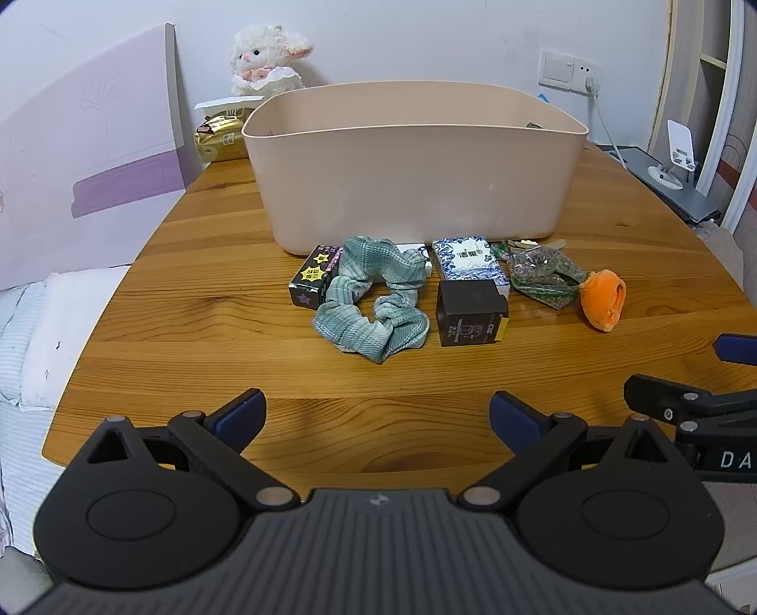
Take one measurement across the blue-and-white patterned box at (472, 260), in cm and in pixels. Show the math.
Real span: about 5.8 cm
Opposite edges: (433, 248), (502, 270)
Span in pixels = sqrt((502 - 433)^2 + (270 - 248)^2) = 72 px
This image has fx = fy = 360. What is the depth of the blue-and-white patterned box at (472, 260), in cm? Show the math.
Distance from the camera = focal length * real span / span in pixels = 360 * 5.8 / 72 = 29.0 cm
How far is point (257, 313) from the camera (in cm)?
26.2
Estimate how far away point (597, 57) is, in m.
0.551
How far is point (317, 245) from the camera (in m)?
0.283
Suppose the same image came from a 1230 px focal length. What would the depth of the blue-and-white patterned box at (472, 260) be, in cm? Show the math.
Distance from the camera = focal length * real span / span in pixels = 1230 * 5.8 / 72 = 99.1 cm
